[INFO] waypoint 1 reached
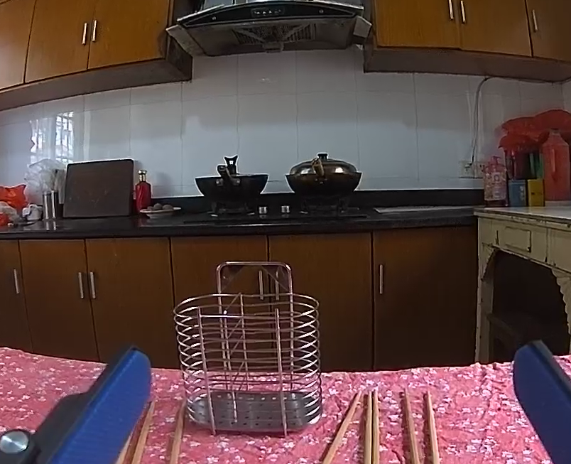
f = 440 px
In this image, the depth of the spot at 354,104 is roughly 2.06 m.
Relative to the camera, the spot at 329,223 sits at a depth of 1.56 m.
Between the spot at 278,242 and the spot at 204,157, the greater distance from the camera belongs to the spot at 204,157.
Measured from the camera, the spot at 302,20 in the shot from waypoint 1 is 1.68 m away.
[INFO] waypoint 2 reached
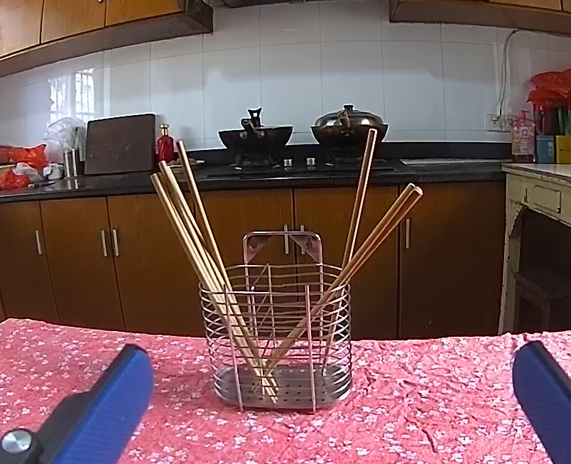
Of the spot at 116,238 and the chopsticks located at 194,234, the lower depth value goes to the chopsticks located at 194,234.
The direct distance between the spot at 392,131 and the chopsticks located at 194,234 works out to 1.72 m.
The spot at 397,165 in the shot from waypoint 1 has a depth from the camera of 2.07 m.
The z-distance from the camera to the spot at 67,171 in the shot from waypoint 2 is 2.16 m.
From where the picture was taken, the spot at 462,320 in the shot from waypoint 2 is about 1.58 m away.
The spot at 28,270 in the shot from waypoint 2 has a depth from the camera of 1.79 m.
